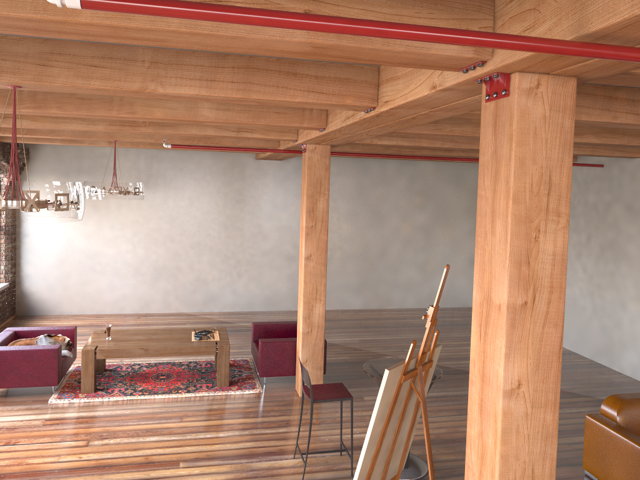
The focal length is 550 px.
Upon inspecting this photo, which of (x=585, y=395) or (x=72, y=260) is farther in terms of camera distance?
(x=72, y=260)

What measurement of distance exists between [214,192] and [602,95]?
8.07 meters

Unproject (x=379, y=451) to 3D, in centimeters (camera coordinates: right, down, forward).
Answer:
(36, 143, 334)

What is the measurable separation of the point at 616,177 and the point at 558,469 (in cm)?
478

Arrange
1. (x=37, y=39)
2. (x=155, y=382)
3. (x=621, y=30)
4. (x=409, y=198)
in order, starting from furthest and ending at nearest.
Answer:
(x=409, y=198) → (x=155, y=382) → (x=37, y=39) → (x=621, y=30)

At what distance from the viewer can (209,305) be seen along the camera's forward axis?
1109 cm

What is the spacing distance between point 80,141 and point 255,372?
457 centimetres

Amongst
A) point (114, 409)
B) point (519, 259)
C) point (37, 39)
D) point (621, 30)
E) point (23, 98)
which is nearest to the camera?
point (621, 30)

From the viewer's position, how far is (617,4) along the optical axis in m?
1.62

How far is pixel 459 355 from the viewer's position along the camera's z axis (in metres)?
8.71

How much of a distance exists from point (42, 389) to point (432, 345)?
5.42m

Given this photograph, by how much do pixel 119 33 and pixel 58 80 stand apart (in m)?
1.44

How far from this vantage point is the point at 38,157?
33.6 feet

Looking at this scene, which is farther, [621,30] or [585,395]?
[585,395]

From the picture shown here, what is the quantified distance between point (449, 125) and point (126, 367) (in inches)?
211

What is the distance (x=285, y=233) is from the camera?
37.3ft

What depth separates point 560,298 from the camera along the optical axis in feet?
7.95

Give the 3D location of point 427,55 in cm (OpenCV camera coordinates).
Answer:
(44, -65, 227)

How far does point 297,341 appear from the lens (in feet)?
22.9

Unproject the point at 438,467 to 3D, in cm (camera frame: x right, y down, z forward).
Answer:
(110, 236, 515)

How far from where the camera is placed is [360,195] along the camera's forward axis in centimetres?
1167

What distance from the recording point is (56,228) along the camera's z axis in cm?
1038

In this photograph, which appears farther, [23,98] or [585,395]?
[585,395]
